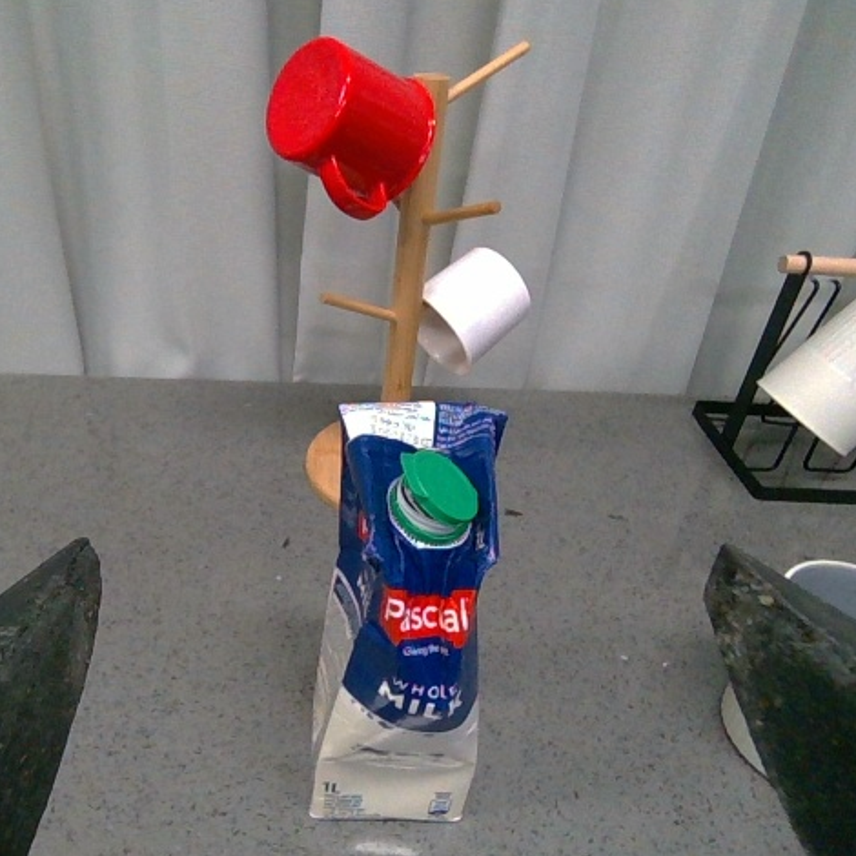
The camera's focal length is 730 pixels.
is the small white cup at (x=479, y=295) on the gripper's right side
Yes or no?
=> Yes.
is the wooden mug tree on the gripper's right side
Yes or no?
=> Yes.
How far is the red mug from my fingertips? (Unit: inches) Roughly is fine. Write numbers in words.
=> Thirteen inches.
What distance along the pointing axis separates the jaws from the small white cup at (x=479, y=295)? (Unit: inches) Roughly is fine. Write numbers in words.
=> Sixteen inches.
